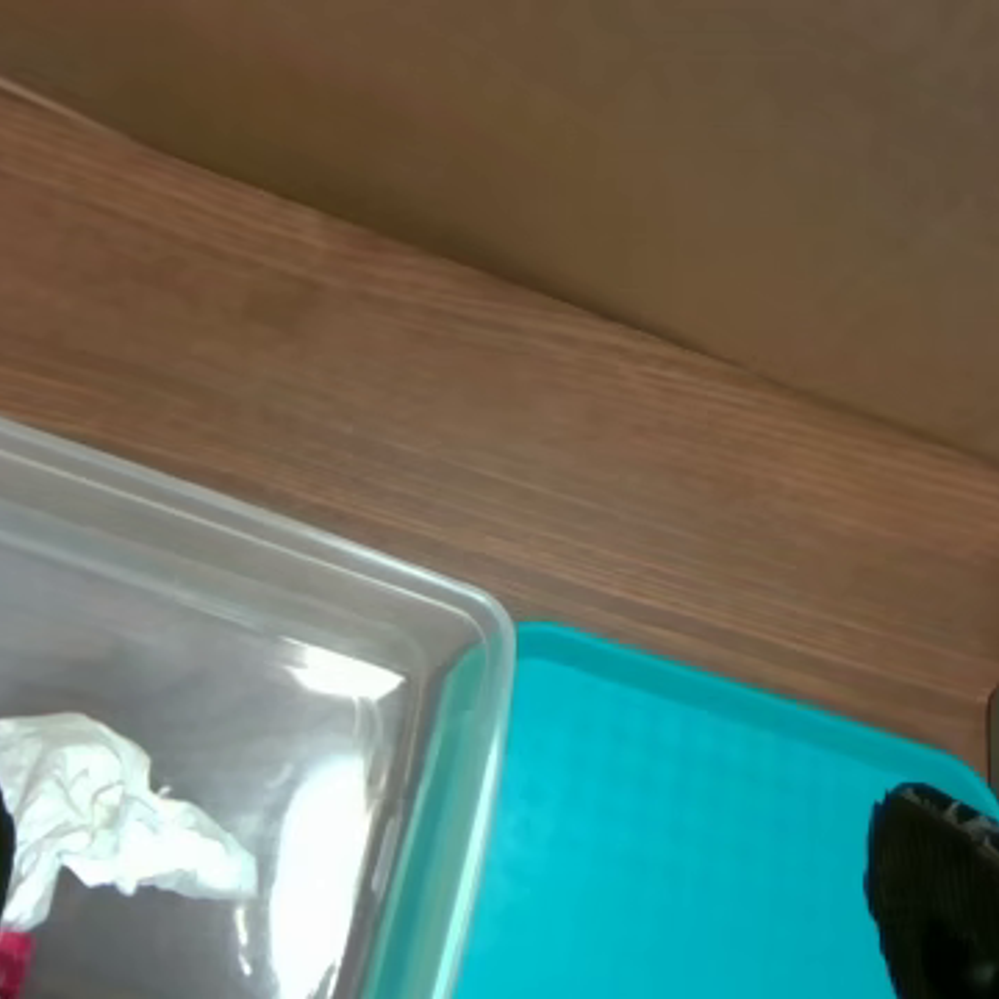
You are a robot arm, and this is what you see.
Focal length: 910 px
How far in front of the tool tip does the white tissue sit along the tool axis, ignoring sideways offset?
about 160 millimeters
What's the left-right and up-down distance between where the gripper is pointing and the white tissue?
left 120 millimeters; down 168 millimeters
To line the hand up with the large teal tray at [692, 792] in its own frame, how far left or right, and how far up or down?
right 118 millimeters; down 239 millimeters
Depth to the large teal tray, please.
about 426 millimeters
